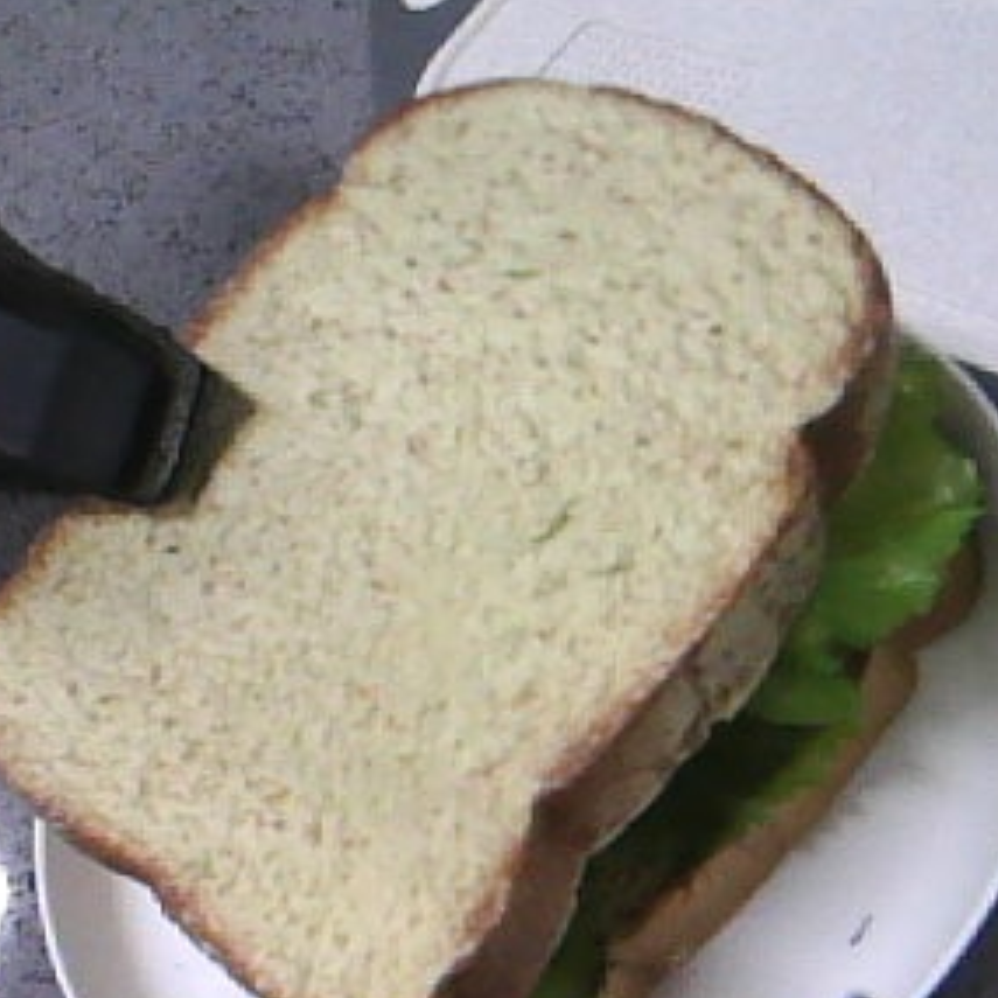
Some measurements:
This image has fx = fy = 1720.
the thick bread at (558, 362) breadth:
134 millimetres
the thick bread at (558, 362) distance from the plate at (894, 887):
94 millimetres
